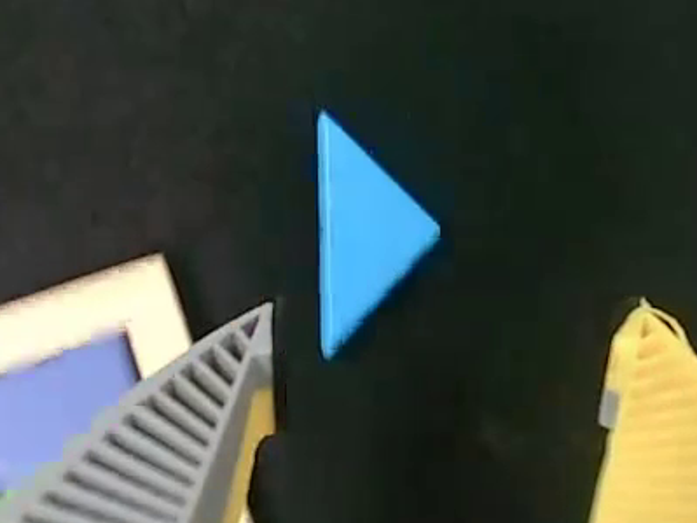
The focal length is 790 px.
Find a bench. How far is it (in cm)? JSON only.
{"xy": [46, 0], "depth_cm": 15.8}
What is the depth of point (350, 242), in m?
0.164
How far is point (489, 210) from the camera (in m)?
0.166
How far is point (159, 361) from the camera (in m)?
0.154
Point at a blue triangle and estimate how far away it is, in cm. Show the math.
Pixel: (367, 238)
Edge pixels: (318, 234), (438, 231)
Apparent size = √((438 − 318)² + (234 − 231)²) = 120 px
Physical size ≈ 2.5 cm
Depth = focal length × physical size / apparent size = 790 × 2.5 / 120 = 16.5 cm
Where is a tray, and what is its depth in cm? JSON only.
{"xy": [11, 322], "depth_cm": 15.2}
